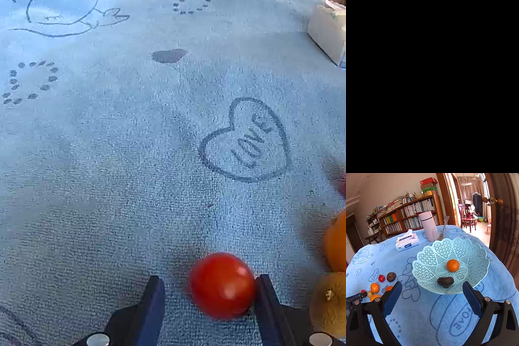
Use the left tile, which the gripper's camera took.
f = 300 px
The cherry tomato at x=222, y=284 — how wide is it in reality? 2.6 cm.
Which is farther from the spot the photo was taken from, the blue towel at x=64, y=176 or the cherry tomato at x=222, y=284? The blue towel.
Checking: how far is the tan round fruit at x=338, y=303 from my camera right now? 10.8 cm.
